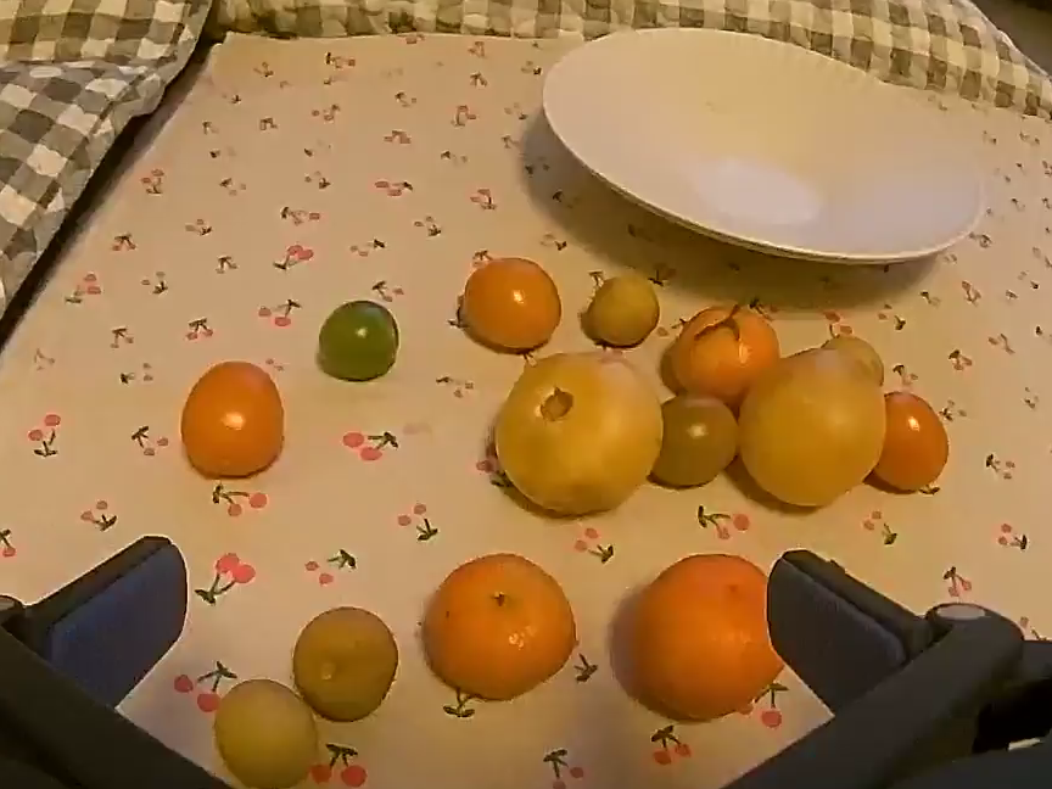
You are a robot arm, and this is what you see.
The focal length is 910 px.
<question>How wide does the tangerine seen at (x=501, y=628) measure? Answer in a sentence.</question>
<answer>The true width of the tangerine seen at (x=501, y=628) is 3.9 centimetres.</answer>
<question>Estimate the distance from the camera to the white fluted paper plate. Answer in a sentence.</question>
<answer>Seen from the camera, the white fluted paper plate lies at a depth of 44.5 centimetres.</answer>
<question>From where this photo was taken, how far away is the tangerine seen at (x=501, y=628)? Answer in a sentence.</question>
<answer>The z-distance from the camera to the tangerine seen at (x=501, y=628) is 21.5 centimetres.</answer>
